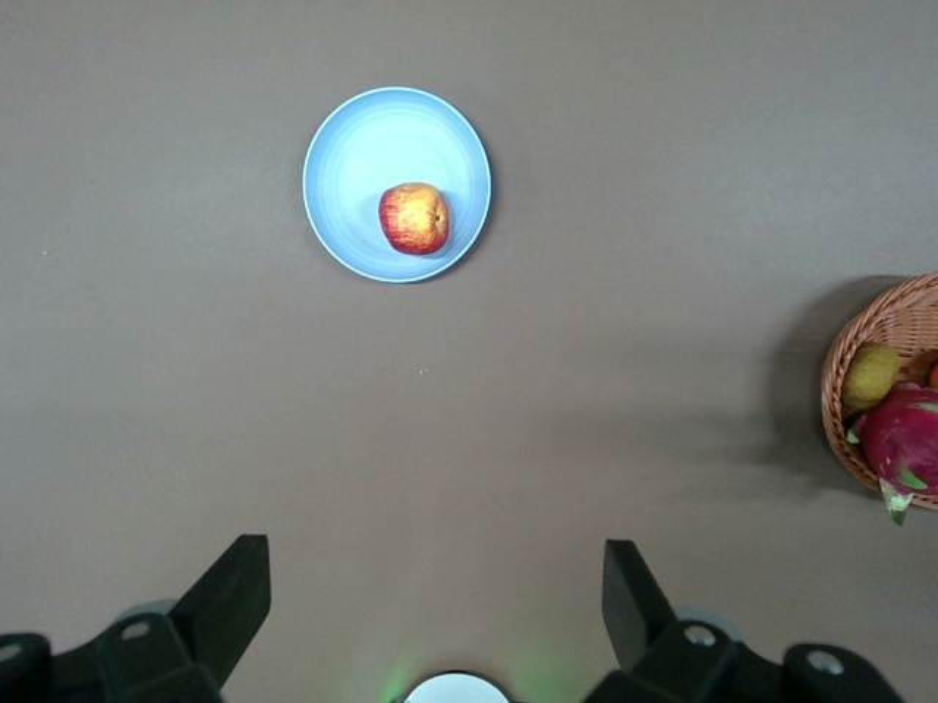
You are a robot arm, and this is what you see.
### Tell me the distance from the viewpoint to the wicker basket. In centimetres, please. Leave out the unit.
59

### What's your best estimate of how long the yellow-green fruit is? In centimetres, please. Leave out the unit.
7

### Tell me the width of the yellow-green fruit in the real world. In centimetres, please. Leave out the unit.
4

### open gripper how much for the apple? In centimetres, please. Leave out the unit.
7

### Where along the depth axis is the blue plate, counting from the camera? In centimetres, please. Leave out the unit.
61

